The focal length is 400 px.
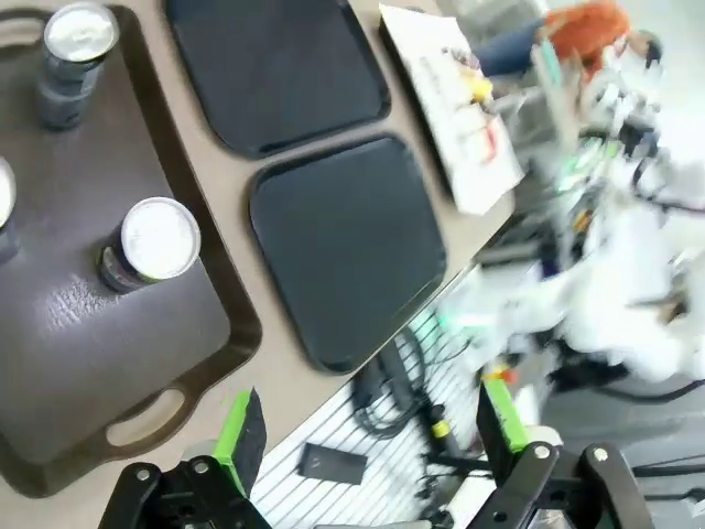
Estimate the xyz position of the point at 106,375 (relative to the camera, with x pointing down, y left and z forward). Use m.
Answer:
(0.077, 0.217, 0.286)

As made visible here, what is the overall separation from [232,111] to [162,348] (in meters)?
0.264

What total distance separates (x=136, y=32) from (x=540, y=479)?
0.453m

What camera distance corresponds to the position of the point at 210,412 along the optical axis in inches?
14.10

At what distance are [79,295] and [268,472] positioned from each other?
1.337 ft

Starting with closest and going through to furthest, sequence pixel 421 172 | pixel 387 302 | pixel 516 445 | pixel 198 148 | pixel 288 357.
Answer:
1. pixel 516 445
2. pixel 198 148
3. pixel 288 357
4. pixel 387 302
5. pixel 421 172

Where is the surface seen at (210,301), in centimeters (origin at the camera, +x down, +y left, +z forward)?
(1.6, 14.6, 37.1)

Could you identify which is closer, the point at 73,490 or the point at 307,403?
the point at 73,490

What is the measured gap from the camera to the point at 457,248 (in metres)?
0.755

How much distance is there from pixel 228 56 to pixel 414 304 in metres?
0.446

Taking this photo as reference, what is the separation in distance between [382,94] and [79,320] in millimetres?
554

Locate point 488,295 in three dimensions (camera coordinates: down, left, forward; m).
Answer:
(0.029, -0.327, 0.976)

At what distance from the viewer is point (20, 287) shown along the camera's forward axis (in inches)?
9.26

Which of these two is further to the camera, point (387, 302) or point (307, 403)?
point (387, 302)

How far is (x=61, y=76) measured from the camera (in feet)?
0.621

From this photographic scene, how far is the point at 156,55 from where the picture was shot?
33.3 centimetres

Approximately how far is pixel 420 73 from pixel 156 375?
628 mm

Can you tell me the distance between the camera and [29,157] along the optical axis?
0.240m

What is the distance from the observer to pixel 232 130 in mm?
400

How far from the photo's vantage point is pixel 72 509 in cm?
23.9

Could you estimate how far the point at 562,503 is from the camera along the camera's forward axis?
8.4 cm

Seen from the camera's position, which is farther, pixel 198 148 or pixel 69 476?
pixel 198 148

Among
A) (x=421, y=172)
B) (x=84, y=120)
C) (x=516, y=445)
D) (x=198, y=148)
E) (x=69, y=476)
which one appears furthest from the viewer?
(x=421, y=172)
